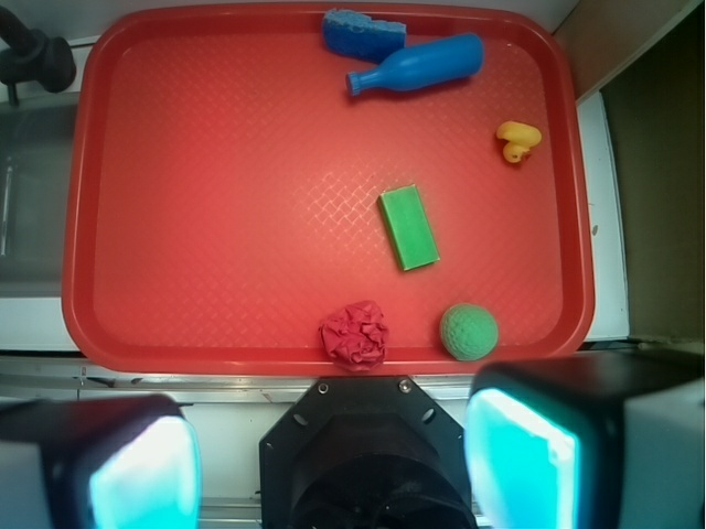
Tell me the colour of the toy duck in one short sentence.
The toy duck is yellow.
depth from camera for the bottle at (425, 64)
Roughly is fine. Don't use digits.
Eleven inches
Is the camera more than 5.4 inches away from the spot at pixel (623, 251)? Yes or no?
Yes
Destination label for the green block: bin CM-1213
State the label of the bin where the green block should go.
The green block should go in bin CM-1213.
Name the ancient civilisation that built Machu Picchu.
The Inca
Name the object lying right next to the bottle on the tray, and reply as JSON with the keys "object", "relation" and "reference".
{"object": "blue sponge", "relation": "next to", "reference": "bottle"}
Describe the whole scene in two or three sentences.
A red tray with a textured surface holds a handful of small objects, including a bottle, a sponge, a toy duck, a rectangular block, a ball and a crumpled piece of paper. Black gripper parts with bright, glowing cyan surfaces show along the bottom of the view. Part of a grey sink-like basin is visible on the left, and a brown panel is on the right.
